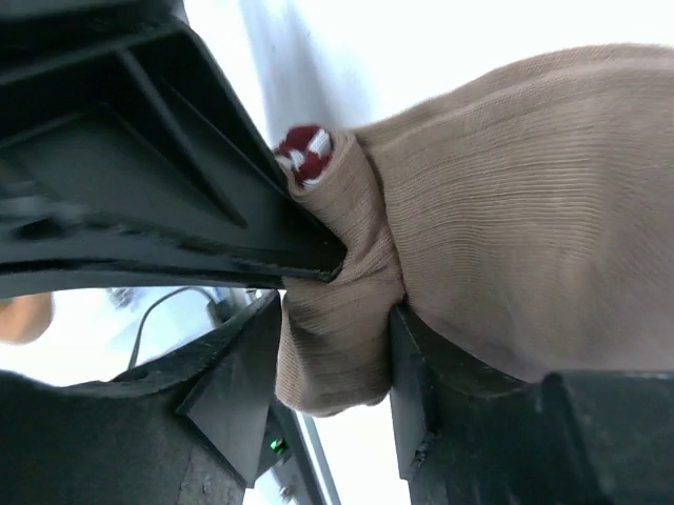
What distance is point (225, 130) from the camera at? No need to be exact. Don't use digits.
one hundred twenty-two millimetres
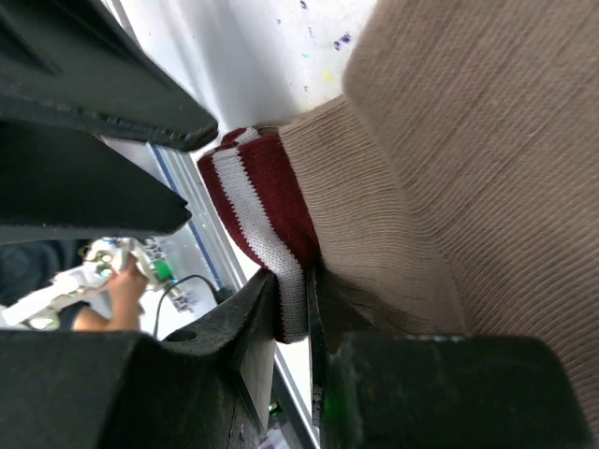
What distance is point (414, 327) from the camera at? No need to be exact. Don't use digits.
one hundred three millimetres
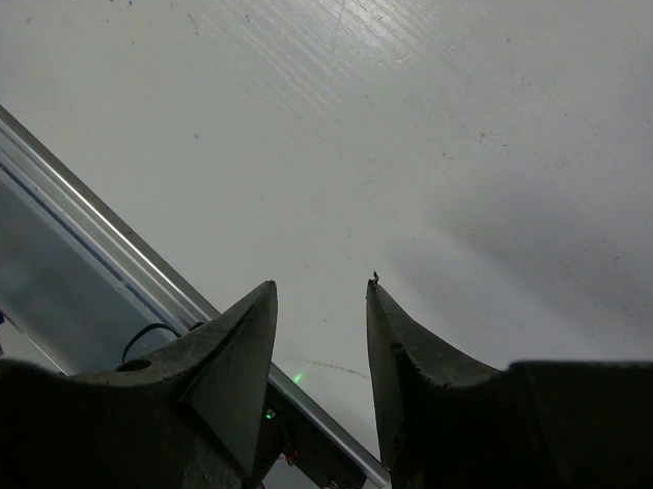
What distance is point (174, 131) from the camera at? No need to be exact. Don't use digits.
two hundred forty-seven millimetres
